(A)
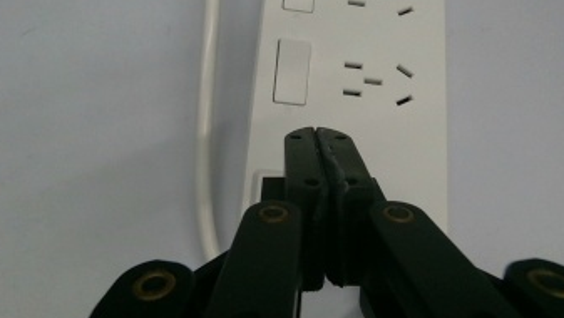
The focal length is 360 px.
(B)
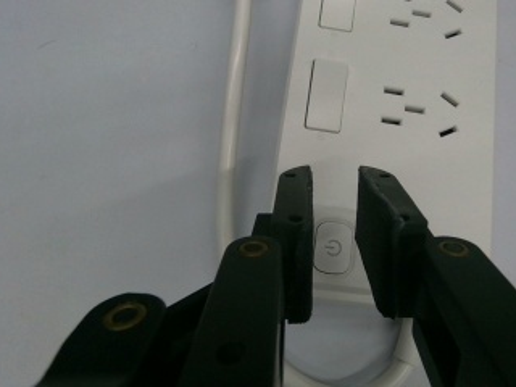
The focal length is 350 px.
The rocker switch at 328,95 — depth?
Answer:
13.6 cm
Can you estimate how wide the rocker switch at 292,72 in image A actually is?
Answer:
1.4 cm
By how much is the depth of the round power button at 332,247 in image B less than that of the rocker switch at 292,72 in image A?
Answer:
3.1 cm
